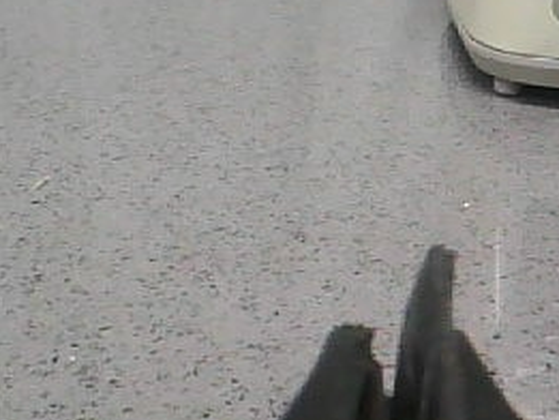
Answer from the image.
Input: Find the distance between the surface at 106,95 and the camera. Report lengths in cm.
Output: roughly 50.1 cm
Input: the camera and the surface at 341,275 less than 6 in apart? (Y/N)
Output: N
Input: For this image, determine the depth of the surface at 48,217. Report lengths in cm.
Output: roughly 38.0 cm
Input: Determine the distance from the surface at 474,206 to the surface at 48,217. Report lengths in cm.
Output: roughly 15.4 cm
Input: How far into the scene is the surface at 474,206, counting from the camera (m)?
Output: roughly 0.397 m
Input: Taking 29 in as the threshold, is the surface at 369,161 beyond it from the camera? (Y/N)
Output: N
